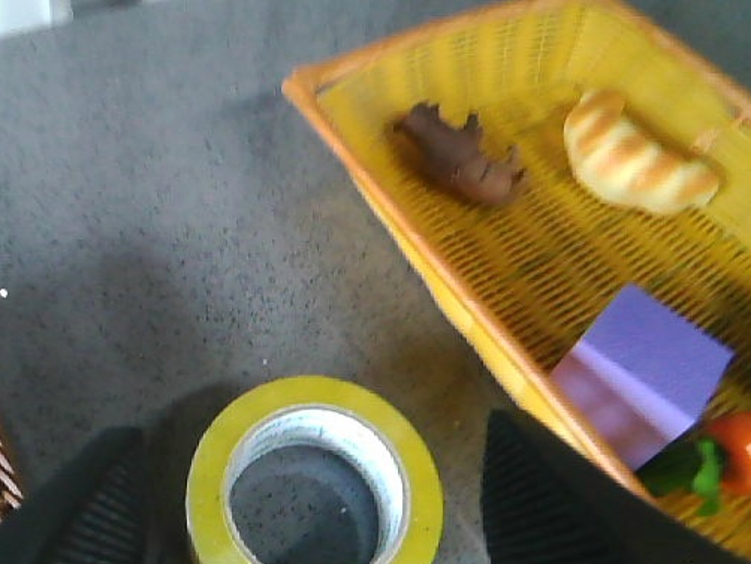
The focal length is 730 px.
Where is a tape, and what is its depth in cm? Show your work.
Pixel: (331, 415)
Endpoints: (187, 511), (442, 511)
Span in the image = 442 - 187 = 255 px
Physical span ≈ 11.0 cm
Distance = focal length · physical span / span in the image = 730 · 11.0 / 255 = 31.5 cm
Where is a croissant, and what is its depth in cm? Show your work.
Pixel: (618, 160)
Endpoints: (570, 113), (683, 207)
Span in the image = √((683 - 570)² + (207 - 113)²) = 147 px
Physical span ≈ 9.8 cm
Distance = focal length · physical span / span in the image = 730 · 9.8 / 147 = 48.7 cm
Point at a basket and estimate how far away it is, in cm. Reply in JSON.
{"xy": [521, 274], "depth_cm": 45.4}
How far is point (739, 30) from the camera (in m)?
0.611
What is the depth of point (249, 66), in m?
0.528
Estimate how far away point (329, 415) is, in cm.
34.6
